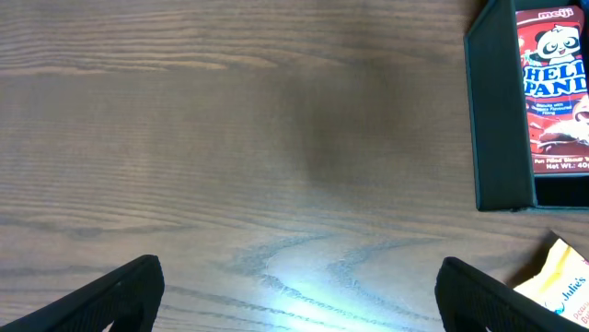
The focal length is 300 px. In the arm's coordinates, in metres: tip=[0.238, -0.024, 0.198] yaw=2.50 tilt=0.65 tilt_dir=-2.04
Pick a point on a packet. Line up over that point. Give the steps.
Packet: pixel (557, 289)
Going straight down, the gripper lands at: (322, 238)
Gap right in the image ≈ 0.197 m
Gap up in the image ≈ -0.038 m
Image right, in the arm's axes = (cos(yaw), sin(yaw)) = (cos(2.50), sin(2.50)) = (-0.801, 0.598)
Image up, in the arm's axes = (-sin(yaw), cos(yaw)) = (-0.598, -0.801)
Move = gap right × image right + gap up × image up = 0.197 × (-0.801, 0.598) + (-0.038) × (-0.598, -0.801) = (-0.135, 0.148) m
New position = tip + move = (0.238, -0.024) + (-0.135, 0.148) = (0.103, 0.124) m
Distance to move = √((-0.135)² + 0.148²) = 0.200 m
Lined up before moving (within 0.02 m)? 0.200 ≥ 0.02, so no
